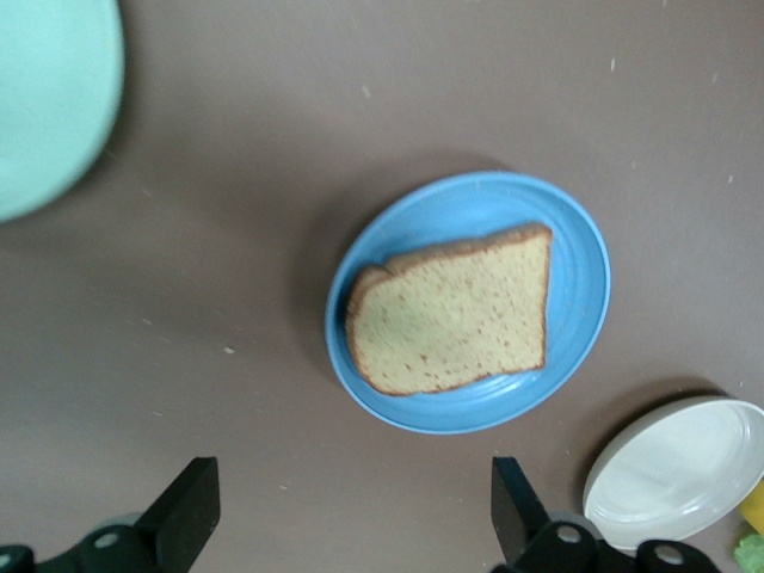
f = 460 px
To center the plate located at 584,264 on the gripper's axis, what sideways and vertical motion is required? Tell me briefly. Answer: The offset is 147 mm right and 67 mm up.
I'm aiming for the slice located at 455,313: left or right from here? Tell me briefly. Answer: Going by the photo, right.
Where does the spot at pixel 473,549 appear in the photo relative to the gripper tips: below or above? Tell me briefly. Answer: In the photo, the spot at pixel 473,549 is below the gripper tips.
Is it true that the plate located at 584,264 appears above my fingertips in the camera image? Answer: Yes.
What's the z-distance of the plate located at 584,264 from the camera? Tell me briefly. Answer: I'd say 320 mm.
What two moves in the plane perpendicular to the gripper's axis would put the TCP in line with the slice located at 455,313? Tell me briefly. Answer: You'd move 56 mm right and 35 mm up.
